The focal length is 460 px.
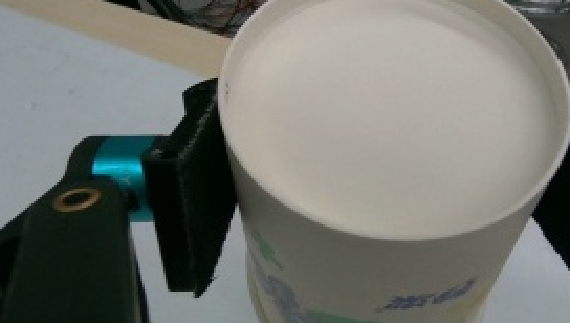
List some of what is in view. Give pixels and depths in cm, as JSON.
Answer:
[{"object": "top paper cup", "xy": [388, 164], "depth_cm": 7.9}]

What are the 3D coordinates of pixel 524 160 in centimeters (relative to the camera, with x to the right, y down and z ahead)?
(4.3, 0.0, 7.7)

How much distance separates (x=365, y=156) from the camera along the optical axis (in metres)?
0.081

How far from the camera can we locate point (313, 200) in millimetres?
76

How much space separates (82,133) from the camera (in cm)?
38.7

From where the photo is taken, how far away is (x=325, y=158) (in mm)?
81

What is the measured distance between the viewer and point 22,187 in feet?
1.179

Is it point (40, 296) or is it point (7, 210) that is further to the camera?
point (7, 210)

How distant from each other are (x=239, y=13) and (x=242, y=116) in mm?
1593

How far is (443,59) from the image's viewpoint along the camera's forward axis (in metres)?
0.091

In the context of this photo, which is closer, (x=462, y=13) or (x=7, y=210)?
(x=462, y=13)

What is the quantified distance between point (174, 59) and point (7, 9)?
213mm

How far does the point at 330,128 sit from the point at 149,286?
0.799 ft

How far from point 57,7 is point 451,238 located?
588 millimetres

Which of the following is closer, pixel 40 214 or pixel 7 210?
pixel 40 214

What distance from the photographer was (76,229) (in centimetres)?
6.7

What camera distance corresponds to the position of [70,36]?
1.557 feet

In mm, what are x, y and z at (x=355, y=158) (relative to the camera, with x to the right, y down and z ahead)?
(13, -1, 81)
